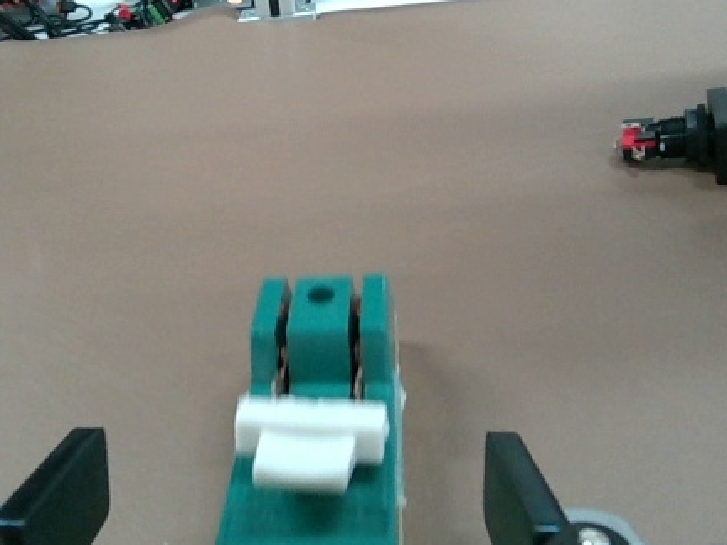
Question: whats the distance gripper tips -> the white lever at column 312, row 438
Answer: 9 mm away.

